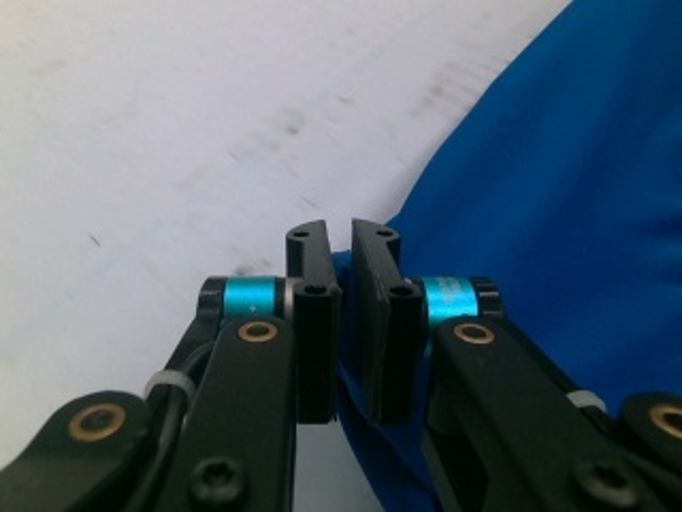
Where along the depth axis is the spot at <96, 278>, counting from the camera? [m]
I'd estimate 0.158 meters.
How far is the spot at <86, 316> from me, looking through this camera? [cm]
The spot at <86, 316> sits about 15.0 centimeters away.
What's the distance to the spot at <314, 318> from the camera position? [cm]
That's 8.4 centimeters.
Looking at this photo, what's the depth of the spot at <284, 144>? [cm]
20.1 centimeters, roughly.
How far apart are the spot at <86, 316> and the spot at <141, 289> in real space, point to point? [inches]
approx 0.8 inches
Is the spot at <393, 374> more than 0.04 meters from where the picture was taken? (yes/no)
yes
